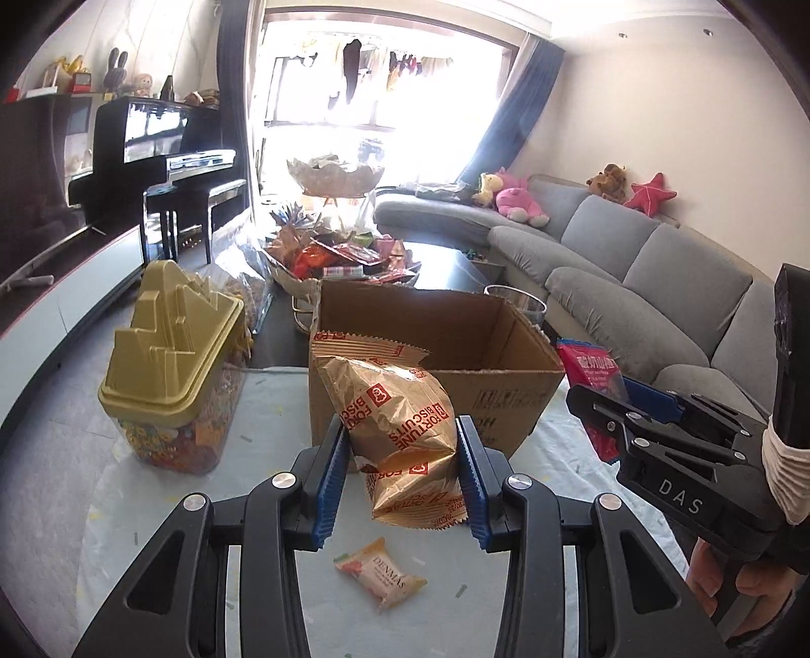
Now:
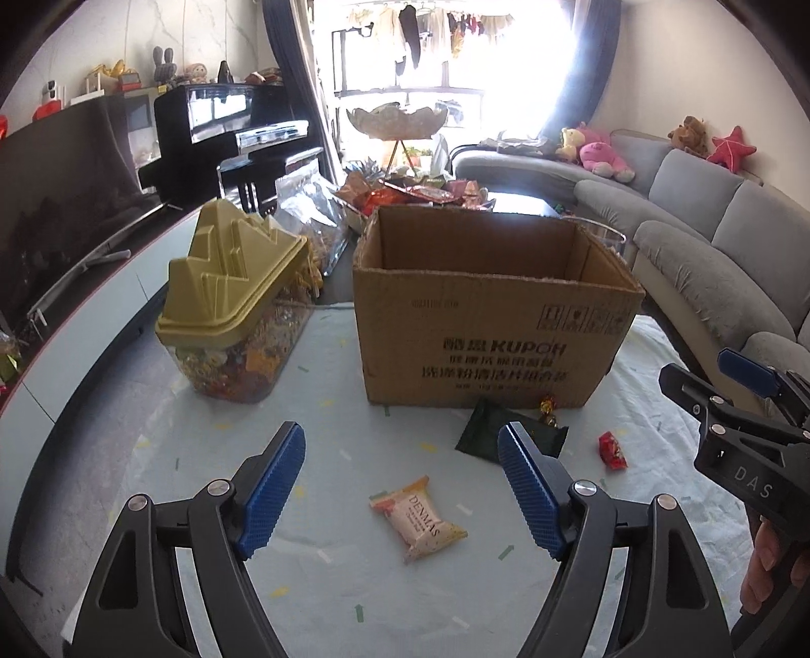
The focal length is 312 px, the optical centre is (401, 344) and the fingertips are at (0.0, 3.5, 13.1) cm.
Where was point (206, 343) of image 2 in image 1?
[157, 421]
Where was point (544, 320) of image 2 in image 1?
[479, 401]
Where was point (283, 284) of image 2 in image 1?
[225, 354]
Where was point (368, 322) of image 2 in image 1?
[320, 406]
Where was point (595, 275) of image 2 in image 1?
[518, 347]
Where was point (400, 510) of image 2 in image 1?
[367, 570]
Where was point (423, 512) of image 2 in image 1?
[388, 570]
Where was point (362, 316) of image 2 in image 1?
[315, 401]
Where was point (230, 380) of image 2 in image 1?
[177, 452]
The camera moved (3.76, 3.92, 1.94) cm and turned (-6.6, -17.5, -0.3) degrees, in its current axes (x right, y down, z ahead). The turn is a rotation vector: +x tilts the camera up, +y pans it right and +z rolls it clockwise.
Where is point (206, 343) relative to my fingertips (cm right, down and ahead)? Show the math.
In image 1: (157, 421)
Lens distortion: too large to triangulate
Depth by eye: about 24.1 cm
Right of the camera: about -17.5 cm
Down from the camera: about 0.0 cm
From the fingertips = (right, down, depth) - fingertips = (-17.5, 0.0, 24.1) - (0.0, 3.5, 13.1) = (-17.5, -3.5, 11.0) cm
Between the fingers? no
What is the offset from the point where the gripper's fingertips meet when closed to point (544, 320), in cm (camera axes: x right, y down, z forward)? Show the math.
In image 1: (479, 401)
Lens distortion: too large to triangulate
Depth by eye: about 21.1 cm
Right of the camera: about 10.5 cm
Down from the camera: about -1.8 cm
From the fingertips = (right, down, depth) - fingertips = (10.5, -1.8, 21.1) - (0.0, 3.5, 13.1) = (10.5, -5.3, 8.0) cm
Between the fingers? no
